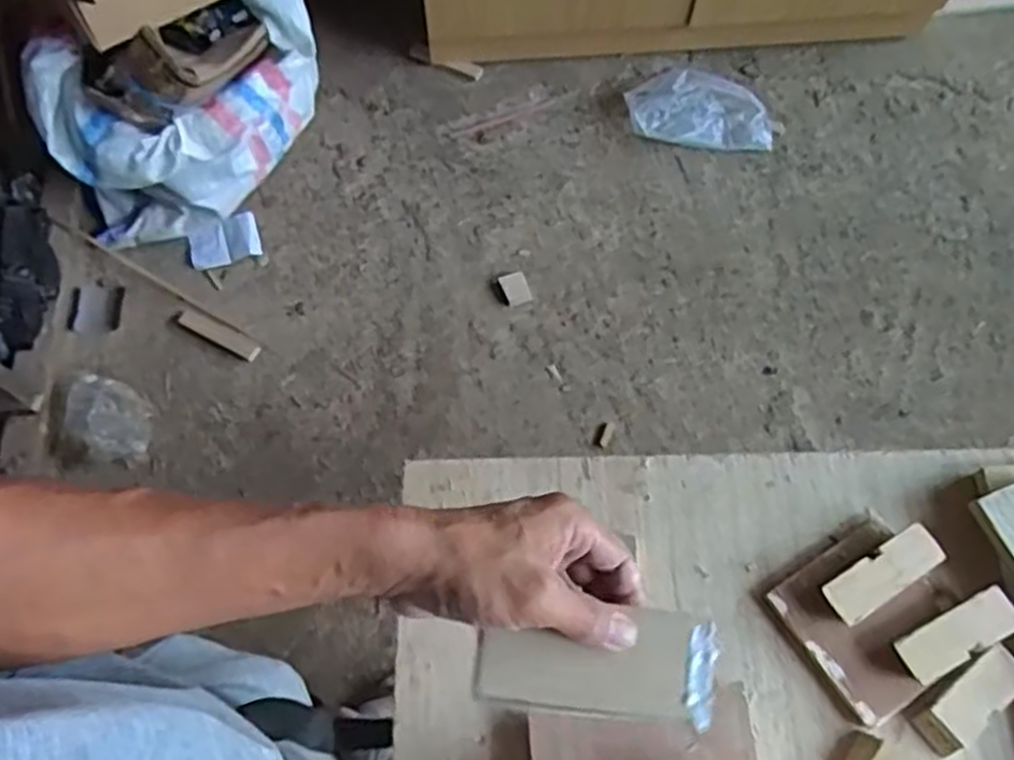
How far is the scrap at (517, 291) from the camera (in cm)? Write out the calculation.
Opposite edges: (509, 273), (522, 304)
Real size ≈ 6.6 cm
Size in the image = √((522 − 509)² + (304 − 273)²) = 34 px
Focal length ≈ 810 px
Depth = focal length × real size / size in the image = 810 × 6.6 / 34 = 157.2 cm
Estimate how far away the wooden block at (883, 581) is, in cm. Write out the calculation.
Opposite edges: (833, 608), (934, 538)
Real size ≈ 8.9 cm
Size in the image = √((934 − 833)² + (608 − 538)²) = 123 px
Depth = focal length × real size / size in the image = 810 × 8.9 / 123 = 58.6 cm
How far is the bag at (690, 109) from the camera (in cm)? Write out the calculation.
Opposite edges: (624, 98), (769, 118)
Real size ≈ 31.6 cm
Size in the image = √((769 − 624)² + (118 − 98)²) = 146 px
Depth = focal length × real size / size in the image = 810 × 31.6 / 146 = 175.3 cm
